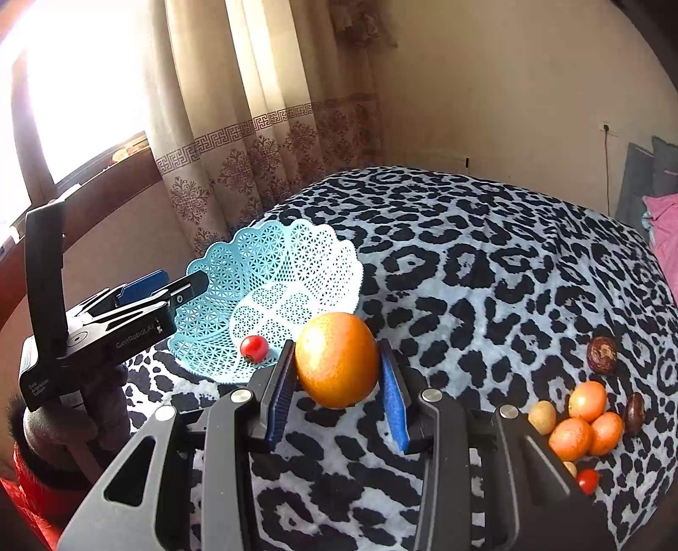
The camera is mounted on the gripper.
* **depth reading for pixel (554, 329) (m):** 0.202
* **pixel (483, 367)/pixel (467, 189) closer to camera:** pixel (483, 367)
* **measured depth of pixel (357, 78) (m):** 1.221
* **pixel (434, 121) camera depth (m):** 1.315
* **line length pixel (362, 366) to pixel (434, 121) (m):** 1.691
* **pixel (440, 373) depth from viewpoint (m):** 0.209
